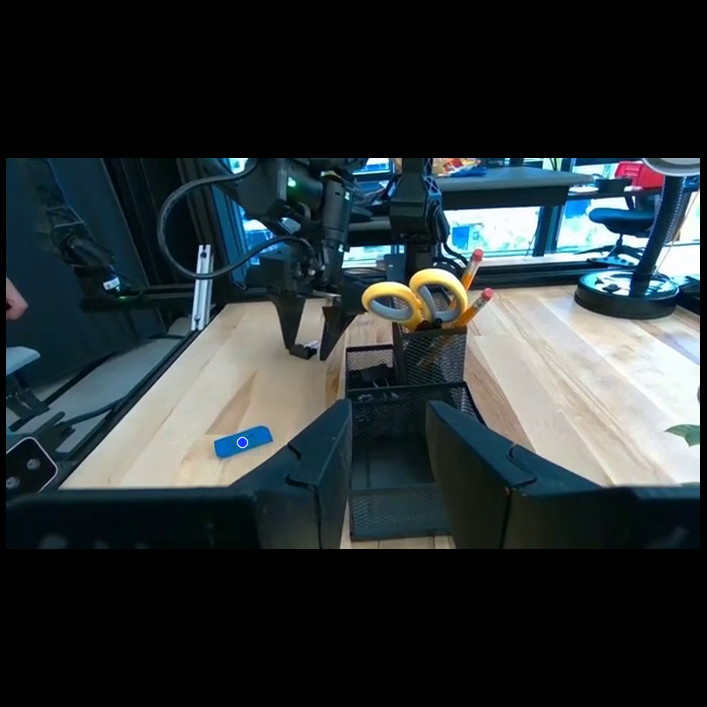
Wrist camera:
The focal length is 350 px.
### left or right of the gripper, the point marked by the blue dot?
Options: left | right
left

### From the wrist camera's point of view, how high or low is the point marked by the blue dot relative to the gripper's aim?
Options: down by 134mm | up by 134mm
down by 134mm

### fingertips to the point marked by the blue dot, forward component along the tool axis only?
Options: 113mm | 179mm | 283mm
179mm

